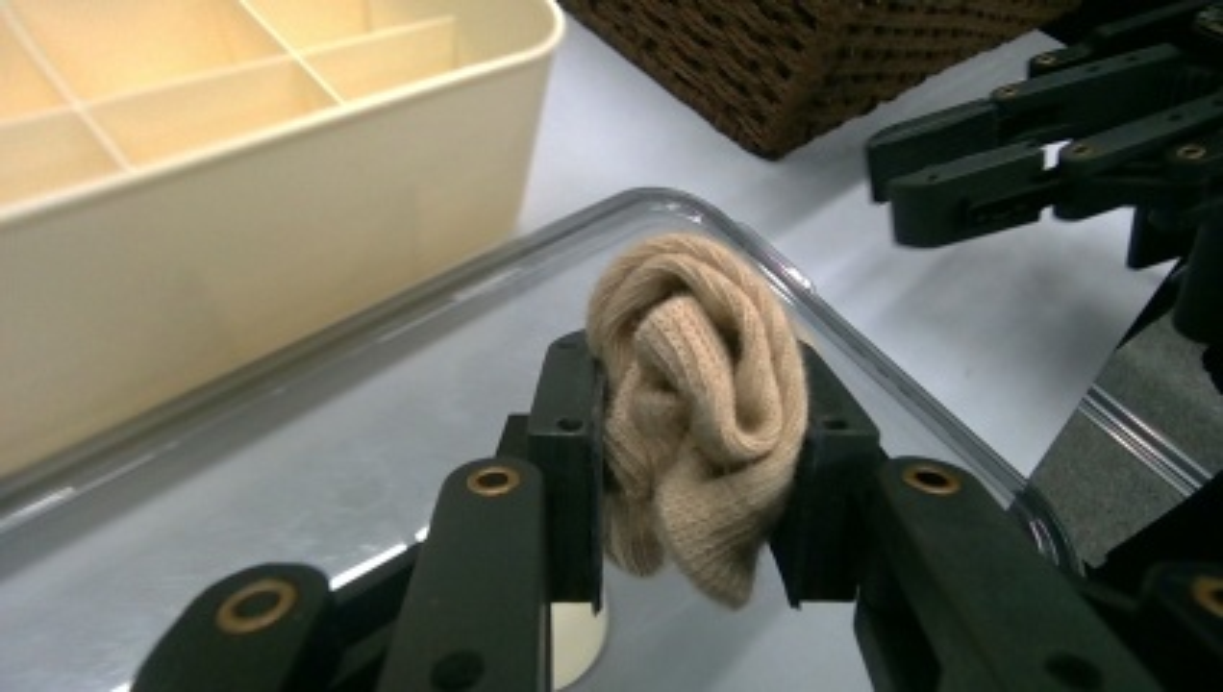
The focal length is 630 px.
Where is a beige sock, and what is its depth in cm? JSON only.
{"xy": [690, 335], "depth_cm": 8.3}
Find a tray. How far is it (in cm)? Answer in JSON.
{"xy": [289, 465], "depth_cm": 16.6}
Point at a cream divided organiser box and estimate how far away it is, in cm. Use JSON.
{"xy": [266, 151], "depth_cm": 13.1}
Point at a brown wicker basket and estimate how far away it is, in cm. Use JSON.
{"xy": [780, 64], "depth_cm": 25.8}
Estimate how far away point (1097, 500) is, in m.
0.957
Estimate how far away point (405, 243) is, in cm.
18.7
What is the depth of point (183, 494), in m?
0.157
